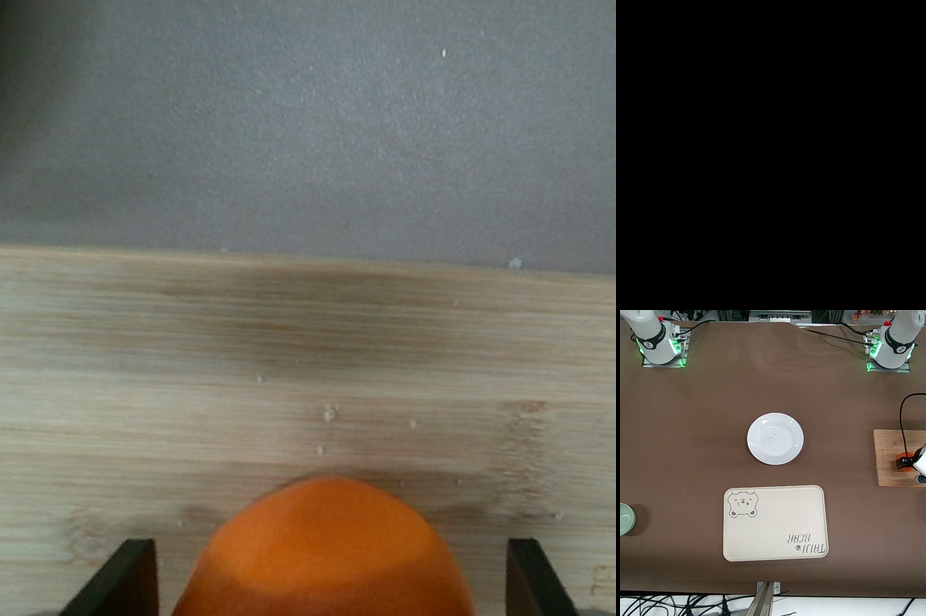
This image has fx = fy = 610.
distance camera the orange near (319, 591)
Report lengths in cm. Roughly is fine. Just the number.
12

Tell me how far into the scene the bamboo cutting board near (335, 349) sits, measured from the camera. Report lengths in cm. Roughly is fine. Just the number.
16

Not the pixel distance, the real one: how far is the bamboo cutting board near (335, 349) from the orange near (319, 591) (cm)? Roughly is fine. Just the number.
6

camera to point (174, 601) distance pls
Report lengths in cm. Roughly is fine. Just the number.
18

Depth estimate for point (146, 438), please. Report lengths in cm. Roughly is fine. Just the number.
17

Depth of point (358, 406) from the viewer (cm)? Roughly is fine. Just the number.
17

Where along the depth axis is point (497, 613), counting from the camera (cm)? Roughly is fine. Just the number.
17

